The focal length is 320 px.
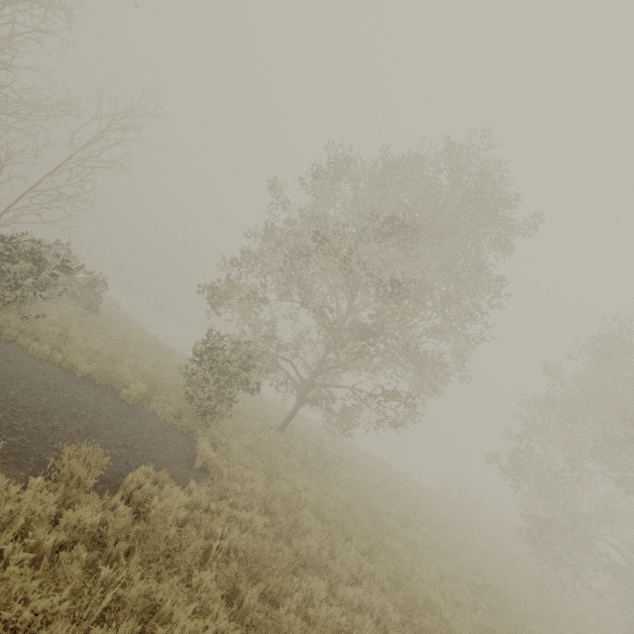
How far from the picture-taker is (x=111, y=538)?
169 inches

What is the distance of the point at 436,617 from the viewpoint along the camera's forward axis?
20.4 feet

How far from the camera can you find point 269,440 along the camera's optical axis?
1305 cm

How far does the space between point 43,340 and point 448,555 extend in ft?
51.2

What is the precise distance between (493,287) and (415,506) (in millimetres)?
11032

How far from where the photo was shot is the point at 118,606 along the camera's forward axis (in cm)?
335

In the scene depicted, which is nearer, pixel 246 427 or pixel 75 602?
pixel 75 602

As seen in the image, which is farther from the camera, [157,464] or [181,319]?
[181,319]

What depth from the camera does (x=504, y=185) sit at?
1339 centimetres

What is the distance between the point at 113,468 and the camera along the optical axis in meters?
6.05

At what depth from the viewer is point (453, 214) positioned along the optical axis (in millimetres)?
12734

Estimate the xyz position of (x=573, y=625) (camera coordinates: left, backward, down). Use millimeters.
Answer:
(-9662, -11961, 11643)

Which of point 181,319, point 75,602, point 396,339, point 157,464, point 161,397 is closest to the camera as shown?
point 75,602

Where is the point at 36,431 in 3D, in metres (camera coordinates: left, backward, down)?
(5.14, -5.80, 2.10)

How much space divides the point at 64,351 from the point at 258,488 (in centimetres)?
762

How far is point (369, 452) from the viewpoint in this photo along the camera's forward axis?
109ft

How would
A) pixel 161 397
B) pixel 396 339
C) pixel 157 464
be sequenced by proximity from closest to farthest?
pixel 157 464 → pixel 161 397 → pixel 396 339

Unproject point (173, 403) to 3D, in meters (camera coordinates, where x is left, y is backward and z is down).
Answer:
(4.78, -10.59, 2.89)

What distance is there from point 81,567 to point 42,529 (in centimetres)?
68

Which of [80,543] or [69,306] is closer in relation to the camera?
[80,543]
